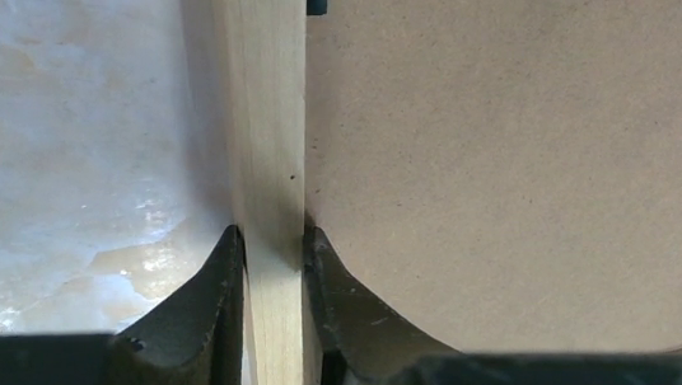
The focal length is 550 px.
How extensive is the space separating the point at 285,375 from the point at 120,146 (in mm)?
109

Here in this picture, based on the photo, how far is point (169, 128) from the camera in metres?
0.120

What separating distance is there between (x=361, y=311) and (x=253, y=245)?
63 mm

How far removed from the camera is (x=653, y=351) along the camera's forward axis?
0.036 metres

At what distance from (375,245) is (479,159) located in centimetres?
4.0

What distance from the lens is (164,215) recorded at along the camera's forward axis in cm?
13.6

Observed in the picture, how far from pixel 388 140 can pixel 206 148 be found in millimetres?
48

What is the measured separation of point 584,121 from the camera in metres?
0.169

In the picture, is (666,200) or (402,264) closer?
(402,264)

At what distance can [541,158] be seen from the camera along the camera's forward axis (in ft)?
0.570

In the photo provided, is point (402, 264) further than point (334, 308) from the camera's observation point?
Yes

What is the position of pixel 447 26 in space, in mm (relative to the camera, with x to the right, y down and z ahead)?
(24, -39, 129)

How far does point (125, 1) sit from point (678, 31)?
0.471 ft

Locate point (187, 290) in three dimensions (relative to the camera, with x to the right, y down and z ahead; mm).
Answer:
(-28, 18, 97)

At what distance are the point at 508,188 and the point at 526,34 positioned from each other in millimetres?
55

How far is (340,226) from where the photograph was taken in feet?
0.534

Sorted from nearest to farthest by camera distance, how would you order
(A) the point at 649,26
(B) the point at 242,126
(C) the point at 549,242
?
1. (B) the point at 242,126
2. (A) the point at 649,26
3. (C) the point at 549,242

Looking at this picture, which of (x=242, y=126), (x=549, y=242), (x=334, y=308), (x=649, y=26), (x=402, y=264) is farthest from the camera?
(x=549, y=242)

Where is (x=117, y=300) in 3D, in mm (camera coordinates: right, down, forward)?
(-63, 31, 150)

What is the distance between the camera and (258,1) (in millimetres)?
104

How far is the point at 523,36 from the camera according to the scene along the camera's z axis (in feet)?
0.458

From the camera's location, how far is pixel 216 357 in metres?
0.066

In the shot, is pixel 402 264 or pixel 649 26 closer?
pixel 649 26
